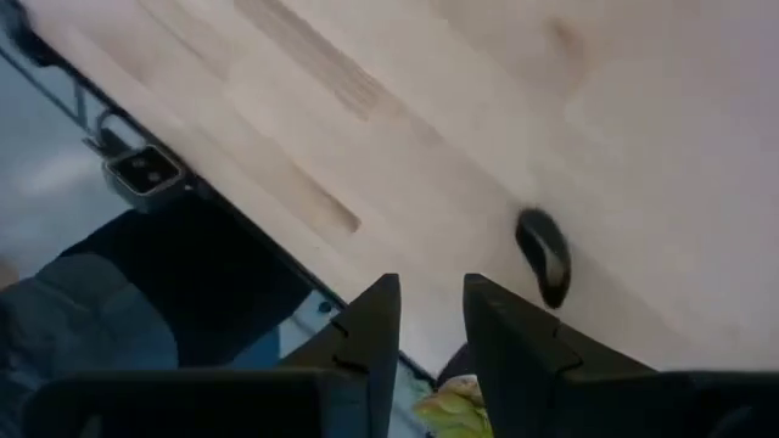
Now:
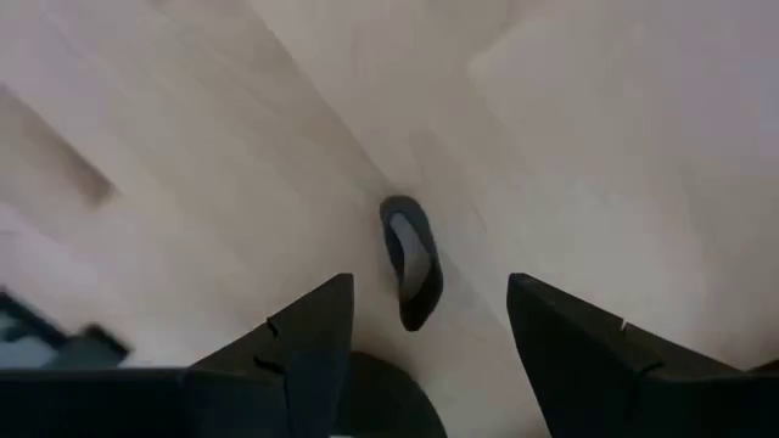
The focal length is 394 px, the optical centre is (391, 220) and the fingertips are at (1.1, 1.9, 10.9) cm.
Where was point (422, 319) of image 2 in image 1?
[560, 301]
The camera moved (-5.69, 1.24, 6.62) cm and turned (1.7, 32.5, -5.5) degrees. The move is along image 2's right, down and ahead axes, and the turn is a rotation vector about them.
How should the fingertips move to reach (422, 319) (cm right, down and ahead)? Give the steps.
Same point in image 1: (560, 301)
Lens distortion: small
Corrected for the turn = (560, 301) rotated by (-1.7, -32.5, 5.5) degrees = (319, 312)
Parallax in x = 319 - 422 = -103 px
Pixels from centre = 319 - 391 = -72 px
Depth = (focal length * move right - pixels from centre * move ahead) / parallax = (394 * (-5.69) - (-72) * 6.62) / (-103) = (-2241.86 - (-476.64)) / (-103) = -1765.22 / (-103) = 17.1 cm
Right of the camera = (x - centre x) * depth / focal length = (422 - 391) * 17.1 / 394 = 1.3 cm
Down from the camera = (y - centre y) * depth / focal length = (319 - 220) * 17.1 / 394 = 4.3 cm
Offset = (right, down, depth) - fingertips = (1.3, 4.3, 17.1) - (1.1, 1.9, 10.9) = (0.2, 2.4, 6.2) cm
Between the fingers? no
